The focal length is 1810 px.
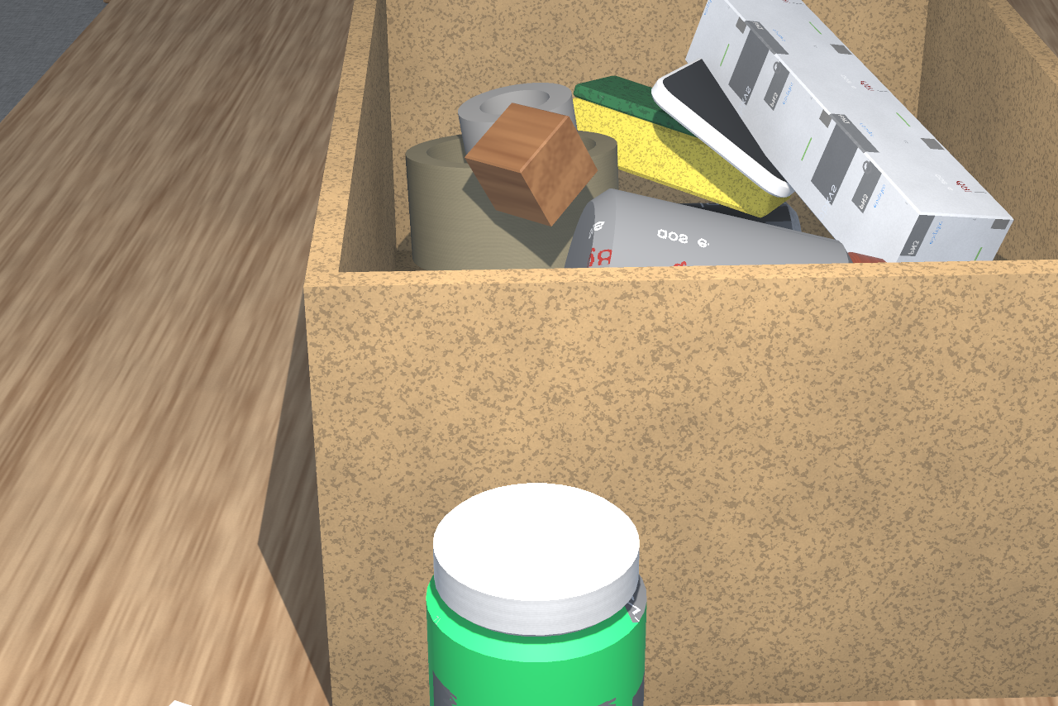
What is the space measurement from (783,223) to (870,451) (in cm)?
27.8

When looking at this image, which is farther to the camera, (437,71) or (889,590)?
(437,71)

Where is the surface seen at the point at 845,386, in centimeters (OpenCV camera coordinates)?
(10.3, 1.1, 59.4)

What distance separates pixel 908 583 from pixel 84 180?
0.64 meters

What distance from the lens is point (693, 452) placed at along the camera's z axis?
1.981 feet

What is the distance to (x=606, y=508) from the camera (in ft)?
1.67

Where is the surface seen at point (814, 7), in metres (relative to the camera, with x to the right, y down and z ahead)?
(0.147, -0.178, 0.937)

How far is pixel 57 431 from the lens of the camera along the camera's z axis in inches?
32.60

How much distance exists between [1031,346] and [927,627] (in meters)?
0.11

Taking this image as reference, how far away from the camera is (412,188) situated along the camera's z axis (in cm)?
79.9

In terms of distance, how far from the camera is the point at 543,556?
48.7 cm

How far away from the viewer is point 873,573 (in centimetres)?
62.9

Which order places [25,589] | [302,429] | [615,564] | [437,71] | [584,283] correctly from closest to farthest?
[615,564] → [584,283] → [25,589] → [302,429] → [437,71]

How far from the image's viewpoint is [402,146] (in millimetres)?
965

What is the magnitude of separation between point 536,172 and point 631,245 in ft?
0.35

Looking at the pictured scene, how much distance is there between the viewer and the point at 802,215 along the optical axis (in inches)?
39.03

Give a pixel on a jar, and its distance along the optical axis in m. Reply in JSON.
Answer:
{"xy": [536, 602], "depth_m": 0.473}

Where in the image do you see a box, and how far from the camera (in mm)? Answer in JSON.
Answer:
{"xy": [845, 137], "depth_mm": 740}

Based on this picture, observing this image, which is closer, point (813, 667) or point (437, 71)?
point (813, 667)
